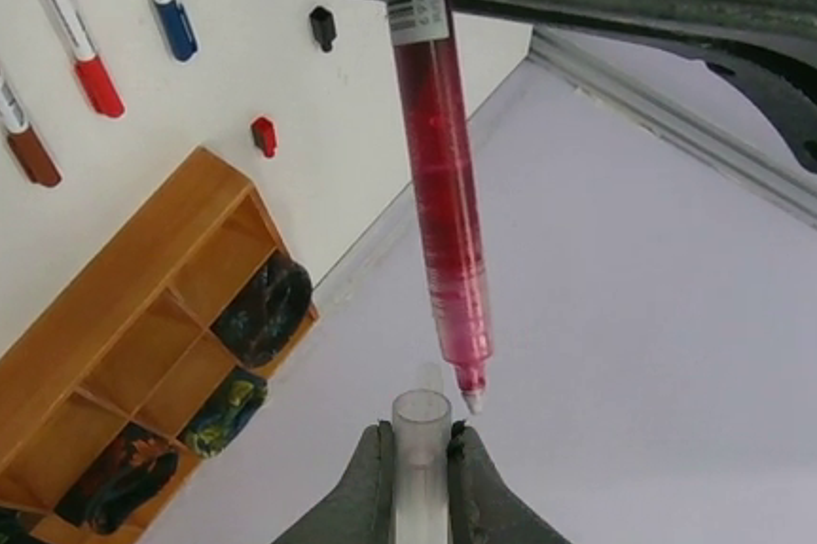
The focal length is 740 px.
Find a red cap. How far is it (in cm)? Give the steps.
Position in the image: (95, 78)
Endpoints: (86, 61), (113, 116)
Size in pixels = sqrt((113 - 86)**2 + (116 - 61)**2) = 61 px
Physical size ~ 3.2 cm
Distance = focal length * physical size / size in pixels = 740 * 3.2 / 61 = 38.8 cm
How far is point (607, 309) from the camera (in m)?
0.846
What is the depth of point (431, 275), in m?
0.121
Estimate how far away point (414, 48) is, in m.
0.107
